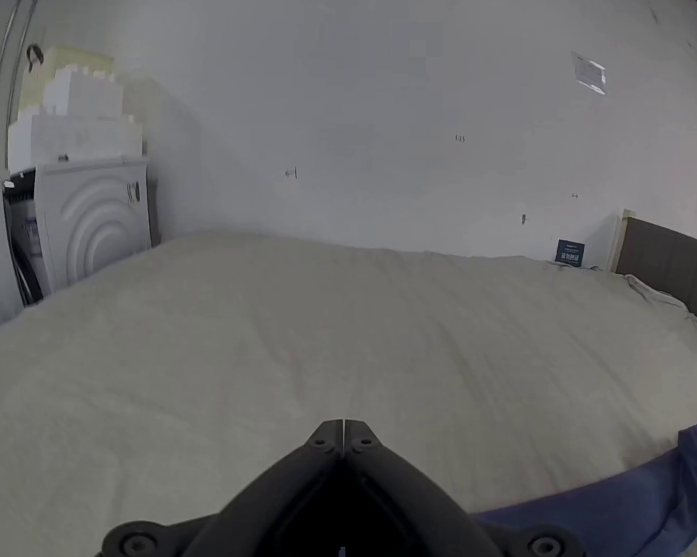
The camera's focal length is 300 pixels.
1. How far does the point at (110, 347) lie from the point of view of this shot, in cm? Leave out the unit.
35.4
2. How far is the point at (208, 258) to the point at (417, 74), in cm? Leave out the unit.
99.3
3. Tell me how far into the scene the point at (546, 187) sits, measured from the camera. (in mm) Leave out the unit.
1076
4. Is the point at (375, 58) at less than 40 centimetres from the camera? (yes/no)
no
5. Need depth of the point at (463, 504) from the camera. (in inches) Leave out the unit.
8.1
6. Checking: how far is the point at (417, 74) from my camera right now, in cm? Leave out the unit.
95.5
